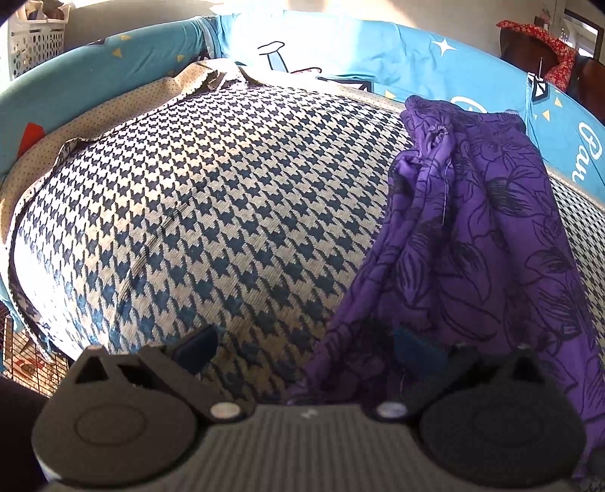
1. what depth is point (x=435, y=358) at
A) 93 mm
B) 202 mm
A
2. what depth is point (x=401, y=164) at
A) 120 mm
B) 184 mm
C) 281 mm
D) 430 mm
C
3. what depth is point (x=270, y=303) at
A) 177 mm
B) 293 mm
A
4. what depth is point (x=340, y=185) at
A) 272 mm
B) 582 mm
A
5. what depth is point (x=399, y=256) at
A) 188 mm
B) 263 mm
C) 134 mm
A
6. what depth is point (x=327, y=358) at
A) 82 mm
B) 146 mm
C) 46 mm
B
